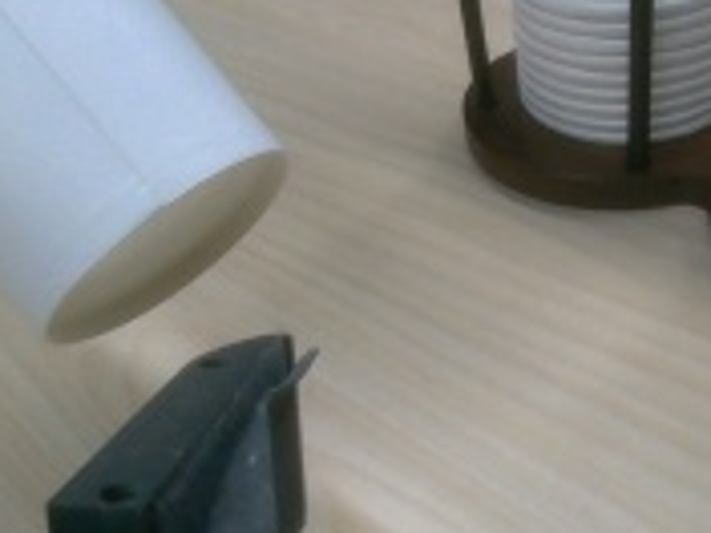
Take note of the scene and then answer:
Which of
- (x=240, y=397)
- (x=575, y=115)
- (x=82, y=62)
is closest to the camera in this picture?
(x=240, y=397)

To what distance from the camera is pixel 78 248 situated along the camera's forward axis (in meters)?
0.145

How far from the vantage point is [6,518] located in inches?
8.57

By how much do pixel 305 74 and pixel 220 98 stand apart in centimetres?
21.9

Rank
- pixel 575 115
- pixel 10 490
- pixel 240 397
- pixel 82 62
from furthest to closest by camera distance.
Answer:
pixel 575 115
pixel 10 490
pixel 82 62
pixel 240 397

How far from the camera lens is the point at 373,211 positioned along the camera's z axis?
0.285 meters

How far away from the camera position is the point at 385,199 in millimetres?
289

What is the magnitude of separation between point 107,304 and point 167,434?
9.1 cm

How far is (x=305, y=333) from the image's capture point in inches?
9.72

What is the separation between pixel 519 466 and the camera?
0.639ft

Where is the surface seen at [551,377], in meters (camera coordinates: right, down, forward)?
(0.049, 0.028, 0.213)

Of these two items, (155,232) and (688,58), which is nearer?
(155,232)

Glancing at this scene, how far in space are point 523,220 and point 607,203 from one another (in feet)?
0.086

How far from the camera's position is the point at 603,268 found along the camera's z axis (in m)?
0.242

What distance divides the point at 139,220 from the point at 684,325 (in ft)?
0.459

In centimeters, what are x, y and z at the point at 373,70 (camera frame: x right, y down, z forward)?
(0.9, -7.8, 36.3)

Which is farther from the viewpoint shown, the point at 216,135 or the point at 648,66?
the point at 648,66

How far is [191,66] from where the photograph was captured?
158 millimetres

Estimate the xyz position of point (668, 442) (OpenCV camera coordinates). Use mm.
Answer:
(71, 40, 190)

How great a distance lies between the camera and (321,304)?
0.836 feet

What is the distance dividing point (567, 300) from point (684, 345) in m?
0.035

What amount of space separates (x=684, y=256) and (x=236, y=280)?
13.2 centimetres

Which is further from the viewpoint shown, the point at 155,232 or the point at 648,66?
the point at 648,66
